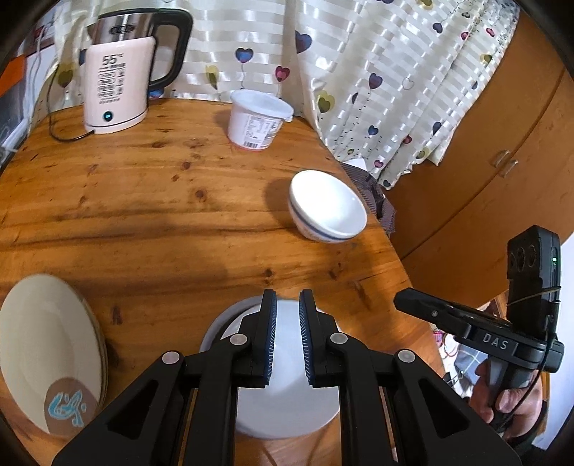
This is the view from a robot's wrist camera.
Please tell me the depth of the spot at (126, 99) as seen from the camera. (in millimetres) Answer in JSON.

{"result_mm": 250}

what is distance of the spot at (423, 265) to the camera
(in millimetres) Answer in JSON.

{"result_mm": 896}

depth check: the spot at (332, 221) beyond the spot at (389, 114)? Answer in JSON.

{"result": false}

